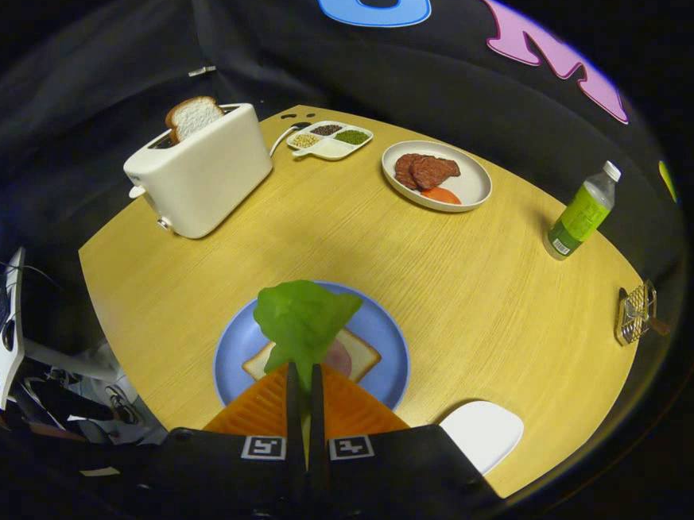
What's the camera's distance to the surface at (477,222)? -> 39.0cm
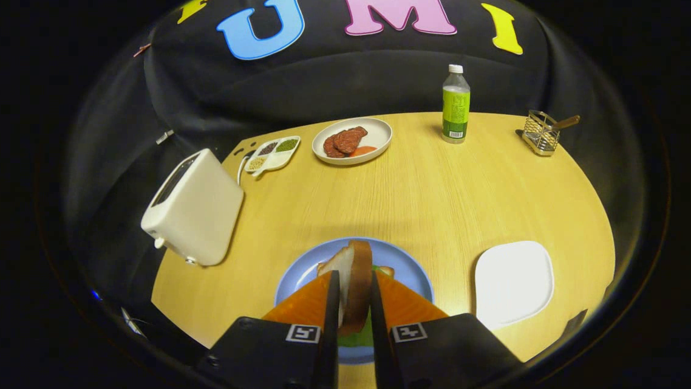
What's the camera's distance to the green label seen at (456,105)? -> 34.4cm
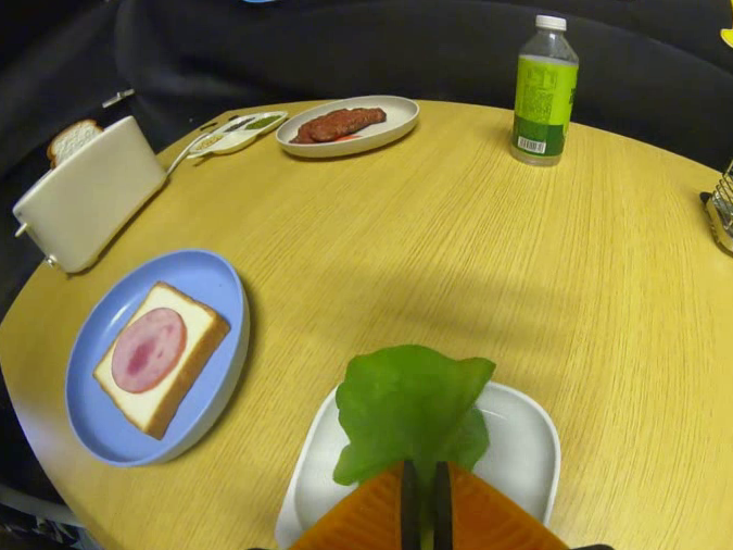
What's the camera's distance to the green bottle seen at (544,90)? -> 29.4cm
